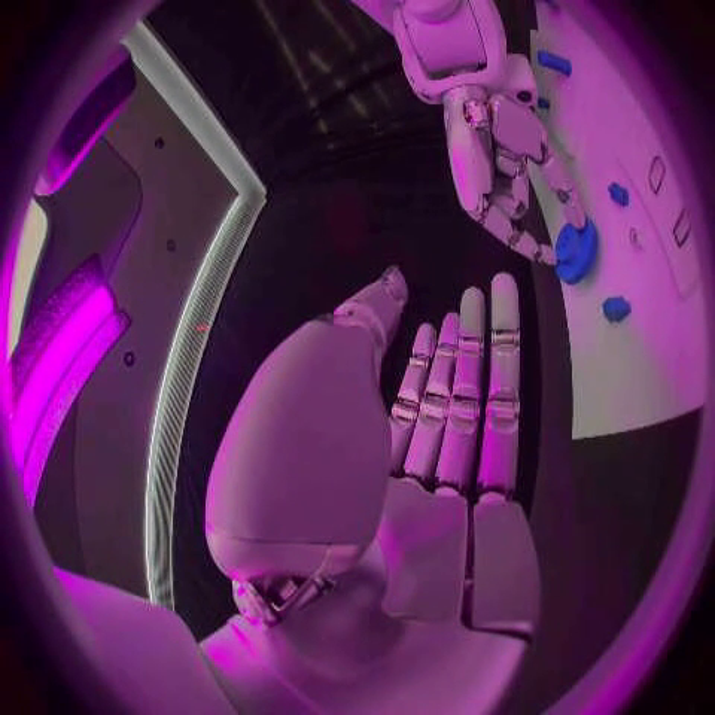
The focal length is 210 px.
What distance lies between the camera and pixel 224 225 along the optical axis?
3.897 feet

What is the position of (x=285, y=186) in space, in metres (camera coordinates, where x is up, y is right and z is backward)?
(1.110, -0.614, -1.343)

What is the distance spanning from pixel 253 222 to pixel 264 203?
20.0 cm

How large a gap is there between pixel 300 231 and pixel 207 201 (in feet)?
2.793

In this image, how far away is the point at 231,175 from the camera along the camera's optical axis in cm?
111.6

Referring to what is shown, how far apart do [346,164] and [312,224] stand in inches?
18.35

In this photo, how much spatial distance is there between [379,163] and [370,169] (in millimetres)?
62

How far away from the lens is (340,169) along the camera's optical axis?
3.603 feet

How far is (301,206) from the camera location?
112.9 cm

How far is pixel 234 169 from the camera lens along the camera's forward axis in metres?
1.112

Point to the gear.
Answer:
(575, 250)

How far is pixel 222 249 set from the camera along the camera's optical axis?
1188mm

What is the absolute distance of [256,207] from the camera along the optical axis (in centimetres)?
137.5

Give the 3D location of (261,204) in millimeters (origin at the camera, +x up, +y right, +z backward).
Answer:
(1044, -849, -1405)

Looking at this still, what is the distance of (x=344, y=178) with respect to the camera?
1.038 meters
